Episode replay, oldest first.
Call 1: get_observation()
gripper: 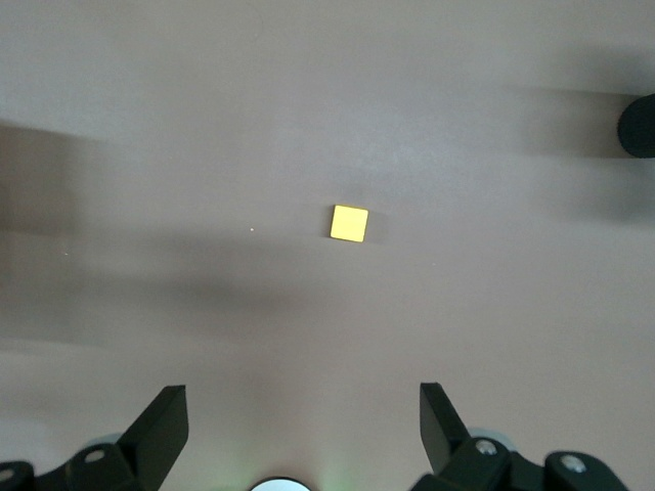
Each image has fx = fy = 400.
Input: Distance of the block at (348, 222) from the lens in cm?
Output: 59.8 cm
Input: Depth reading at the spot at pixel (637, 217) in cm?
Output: 63.7 cm
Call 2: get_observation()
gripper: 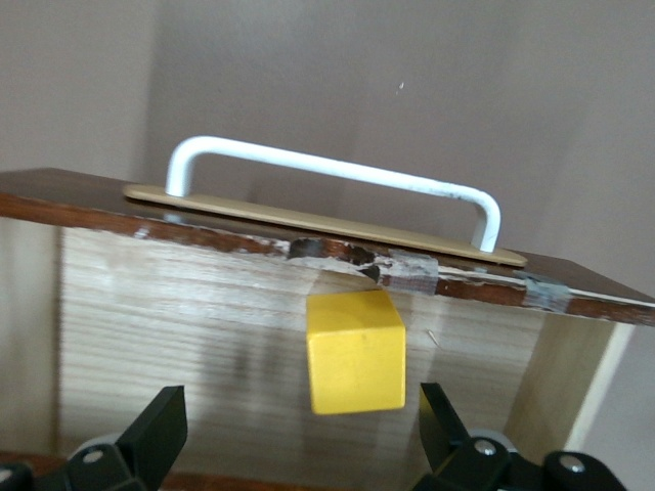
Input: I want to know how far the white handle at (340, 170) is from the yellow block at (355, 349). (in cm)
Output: 8.5 cm
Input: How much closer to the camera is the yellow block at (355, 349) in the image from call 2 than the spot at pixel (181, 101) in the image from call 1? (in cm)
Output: 43.1 cm
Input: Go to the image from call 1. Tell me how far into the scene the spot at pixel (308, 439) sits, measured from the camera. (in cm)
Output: 70.5 cm
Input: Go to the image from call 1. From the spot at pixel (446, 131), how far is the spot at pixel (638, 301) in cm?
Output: 43.3 cm
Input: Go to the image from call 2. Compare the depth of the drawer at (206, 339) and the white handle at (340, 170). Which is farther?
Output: the drawer
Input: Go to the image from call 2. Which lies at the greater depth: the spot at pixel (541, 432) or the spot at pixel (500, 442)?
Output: the spot at pixel (541, 432)
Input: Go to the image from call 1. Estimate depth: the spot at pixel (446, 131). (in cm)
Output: 62.1 cm
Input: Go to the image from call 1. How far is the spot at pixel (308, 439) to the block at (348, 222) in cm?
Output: 40.2 cm
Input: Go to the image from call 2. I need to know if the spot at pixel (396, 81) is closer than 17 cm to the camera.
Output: no
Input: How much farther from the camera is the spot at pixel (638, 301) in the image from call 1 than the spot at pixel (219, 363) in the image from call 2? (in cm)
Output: 40.8 cm
